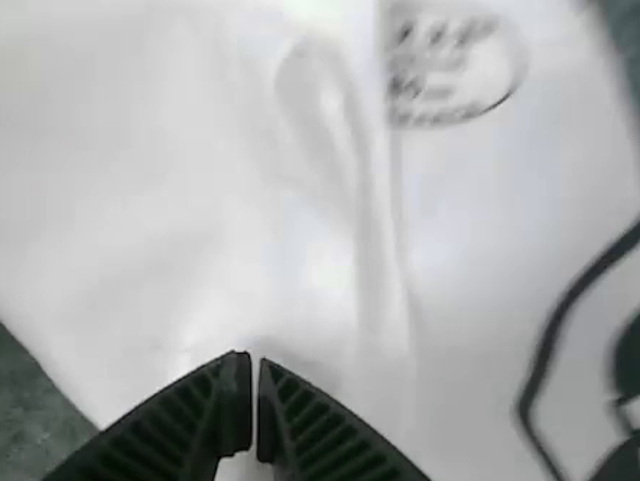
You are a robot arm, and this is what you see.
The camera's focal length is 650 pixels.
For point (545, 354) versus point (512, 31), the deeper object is point (545, 354).
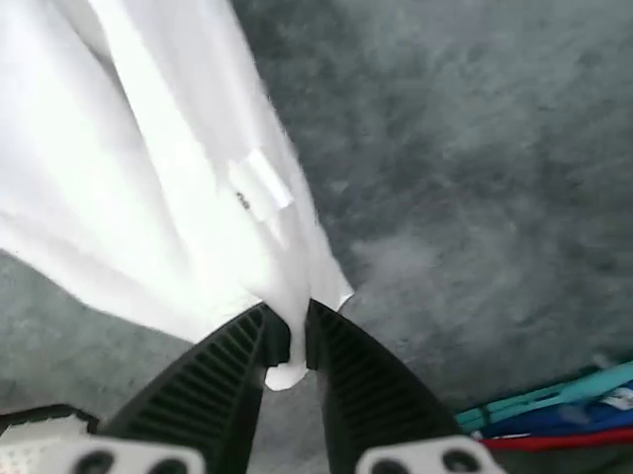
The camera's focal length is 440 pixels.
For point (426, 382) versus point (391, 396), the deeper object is point (426, 382).
